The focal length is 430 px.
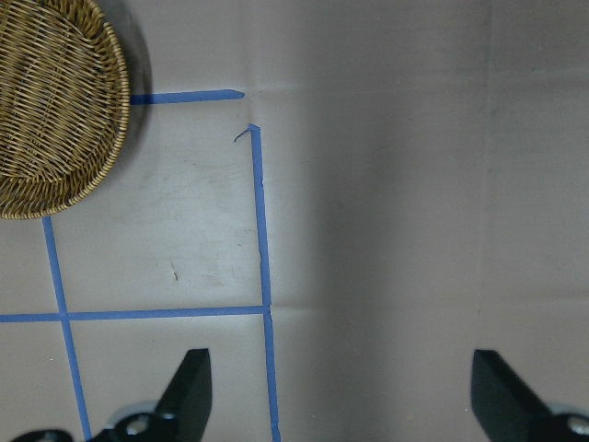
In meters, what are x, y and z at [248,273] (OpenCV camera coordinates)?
(-0.059, 0.058, 0.471)

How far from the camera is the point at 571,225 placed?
1.479 ft

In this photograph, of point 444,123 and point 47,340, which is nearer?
point 444,123

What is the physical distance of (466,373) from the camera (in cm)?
49.2

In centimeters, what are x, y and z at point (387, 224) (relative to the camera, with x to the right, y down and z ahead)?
(9.0, 0.4, 45.4)

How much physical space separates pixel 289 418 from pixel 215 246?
8.96 inches

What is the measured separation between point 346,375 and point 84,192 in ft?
1.128

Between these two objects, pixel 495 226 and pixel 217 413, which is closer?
pixel 495 226

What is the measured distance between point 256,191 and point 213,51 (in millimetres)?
144

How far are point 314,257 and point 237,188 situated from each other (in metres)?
0.110

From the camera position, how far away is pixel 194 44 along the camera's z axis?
1.375ft

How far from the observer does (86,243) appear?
46.9 cm

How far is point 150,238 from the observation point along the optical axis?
466 mm

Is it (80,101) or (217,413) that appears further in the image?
(217,413)

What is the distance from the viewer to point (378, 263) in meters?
0.464

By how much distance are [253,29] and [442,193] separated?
0.250 metres

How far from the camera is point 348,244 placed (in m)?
0.460

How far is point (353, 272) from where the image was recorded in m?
0.467

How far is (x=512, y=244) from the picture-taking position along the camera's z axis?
0.456m

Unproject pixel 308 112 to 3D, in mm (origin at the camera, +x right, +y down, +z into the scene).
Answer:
(6, -108, 432)

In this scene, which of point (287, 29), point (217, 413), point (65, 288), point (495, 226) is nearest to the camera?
point (287, 29)

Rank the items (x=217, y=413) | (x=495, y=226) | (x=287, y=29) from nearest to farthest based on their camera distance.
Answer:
(x=287, y=29) < (x=495, y=226) < (x=217, y=413)

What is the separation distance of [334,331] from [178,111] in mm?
290
